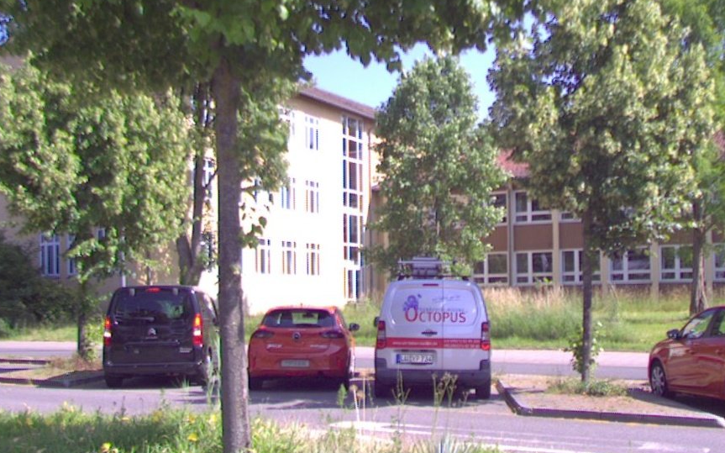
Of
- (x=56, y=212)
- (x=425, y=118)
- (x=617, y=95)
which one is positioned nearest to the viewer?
(x=617, y=95)

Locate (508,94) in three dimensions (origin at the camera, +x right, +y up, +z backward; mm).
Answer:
(2011, 1749, -11490)

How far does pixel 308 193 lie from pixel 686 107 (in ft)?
124

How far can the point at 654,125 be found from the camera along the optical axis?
11.1m

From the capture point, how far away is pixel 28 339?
31.9 m

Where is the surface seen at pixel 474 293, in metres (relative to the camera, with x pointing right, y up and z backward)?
(1.65, -0.96, -12.18)

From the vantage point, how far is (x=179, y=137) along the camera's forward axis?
18.6 m

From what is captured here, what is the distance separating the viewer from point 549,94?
37.1 feet

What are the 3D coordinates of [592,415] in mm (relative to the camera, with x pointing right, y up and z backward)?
(2750, -2185, -9743)

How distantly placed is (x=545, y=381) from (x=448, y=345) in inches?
146

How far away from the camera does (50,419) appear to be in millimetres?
10648

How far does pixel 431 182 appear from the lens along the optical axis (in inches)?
1467

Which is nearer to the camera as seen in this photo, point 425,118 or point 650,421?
point 650,421

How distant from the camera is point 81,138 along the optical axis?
1870 centimetres

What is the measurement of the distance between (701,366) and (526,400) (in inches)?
94.6

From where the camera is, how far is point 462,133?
37414 mm

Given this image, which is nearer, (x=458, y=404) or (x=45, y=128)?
(x=458, y=404)

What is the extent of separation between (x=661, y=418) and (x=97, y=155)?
1306 centimetres

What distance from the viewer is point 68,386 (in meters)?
14.8

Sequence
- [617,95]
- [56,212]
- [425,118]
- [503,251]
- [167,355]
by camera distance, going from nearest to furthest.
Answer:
[617,95] < [167,355] < [56,212] < [425,118] < [503,251]

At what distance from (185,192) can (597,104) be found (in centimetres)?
1078

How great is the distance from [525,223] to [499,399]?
40.2 m
